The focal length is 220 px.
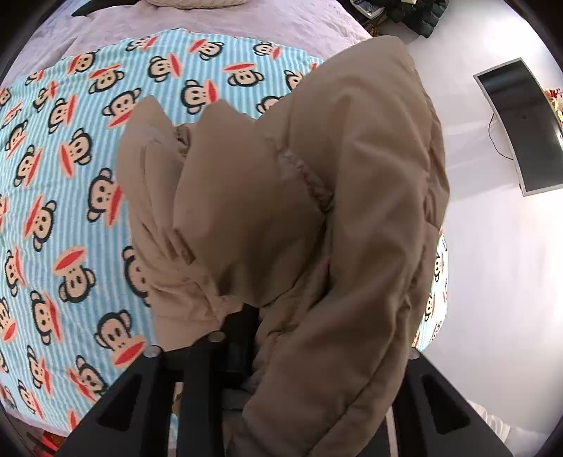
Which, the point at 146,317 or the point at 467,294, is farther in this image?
the point at 467,294

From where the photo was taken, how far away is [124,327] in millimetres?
215

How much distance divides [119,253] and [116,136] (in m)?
0.185

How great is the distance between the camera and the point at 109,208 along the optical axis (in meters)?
0.228

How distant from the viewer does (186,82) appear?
28.1cm

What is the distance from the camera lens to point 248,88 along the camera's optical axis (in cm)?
33.4

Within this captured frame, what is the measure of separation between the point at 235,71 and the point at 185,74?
101mm

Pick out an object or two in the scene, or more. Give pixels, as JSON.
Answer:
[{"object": "tan jacket", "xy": [316, 210]}]

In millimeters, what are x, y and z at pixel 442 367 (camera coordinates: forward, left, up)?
(1010, -1103, -881)

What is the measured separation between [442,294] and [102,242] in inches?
30.77

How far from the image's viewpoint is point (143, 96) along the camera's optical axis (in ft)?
0.814

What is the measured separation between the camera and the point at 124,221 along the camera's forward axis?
23.7 cm

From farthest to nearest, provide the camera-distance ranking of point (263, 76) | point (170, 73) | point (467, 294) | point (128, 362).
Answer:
1. point (467, 294)
2. point (263, 76)
3. point (170, 73)
4. point (128, 362)

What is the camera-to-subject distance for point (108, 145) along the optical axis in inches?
9.08

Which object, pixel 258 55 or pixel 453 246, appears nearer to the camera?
pixel 258 55

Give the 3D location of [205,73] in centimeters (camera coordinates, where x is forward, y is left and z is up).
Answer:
(29.7, 14.6, 31.0)

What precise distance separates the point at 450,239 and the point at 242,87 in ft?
4.337

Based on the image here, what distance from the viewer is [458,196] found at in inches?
37.76
